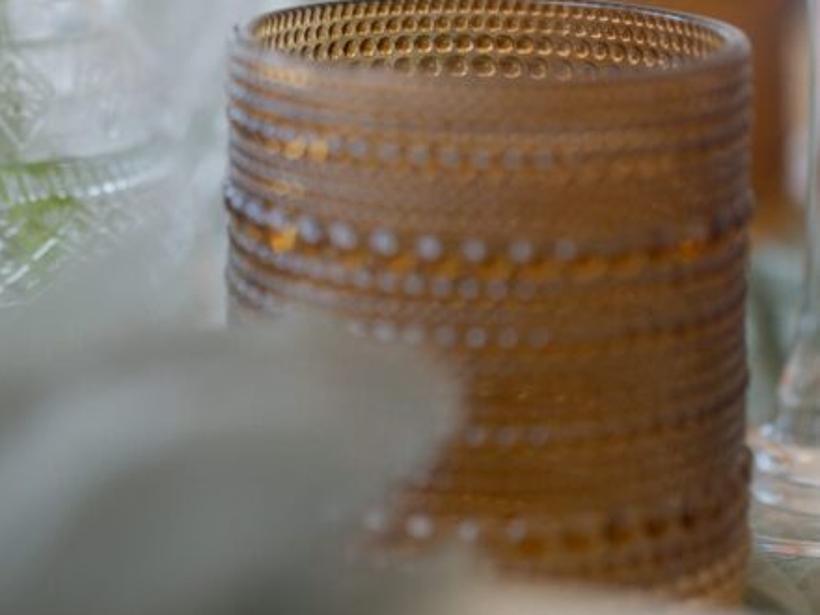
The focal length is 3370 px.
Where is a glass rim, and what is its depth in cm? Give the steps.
Location: (474, 82)
Edge pixels: (230, 53), (748, 53)
Size in pixels = 748 - 230 = 518 px
Real size ≈ 7.7 cm
Distance from the camera = focal length * real size / size in pixels = 3370 * 7.7 / 518 = 50.1 cm
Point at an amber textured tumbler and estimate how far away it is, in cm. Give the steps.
Location: (524, 261)
Edge pixels: (358, 2), (737, 593)
Size in pixels = sqrt((737 - 358)^2 + (593 - 2)^2) = 702 px
Real size ≈ 10.3 cm
Distance from the camera = focal length * real size / size in pixels = 3370 * 10.3 / 702 = 49.4 cm
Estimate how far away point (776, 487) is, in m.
0.573
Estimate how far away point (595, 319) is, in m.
0.491
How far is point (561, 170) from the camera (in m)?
0.488
